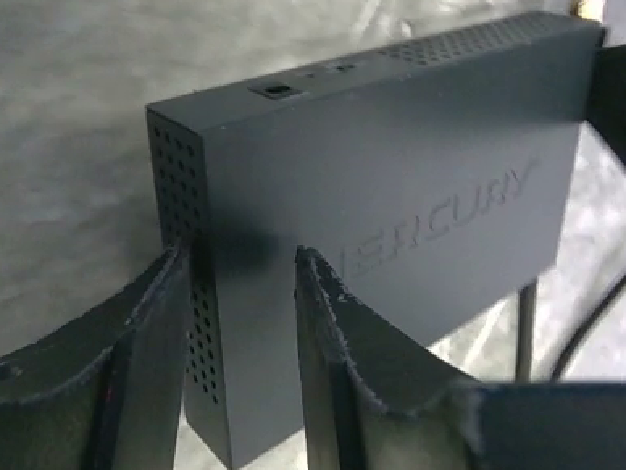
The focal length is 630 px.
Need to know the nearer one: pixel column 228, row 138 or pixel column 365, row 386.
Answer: Pixel column 365, row 386
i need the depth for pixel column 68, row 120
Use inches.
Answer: 5.2 inches
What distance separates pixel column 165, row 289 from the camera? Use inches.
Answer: 4.5 inches
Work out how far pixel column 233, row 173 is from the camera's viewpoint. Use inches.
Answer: 5.4 inches
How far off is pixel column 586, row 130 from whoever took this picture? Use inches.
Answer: 11.6 inches
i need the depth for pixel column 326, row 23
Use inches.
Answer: 6.7 inches
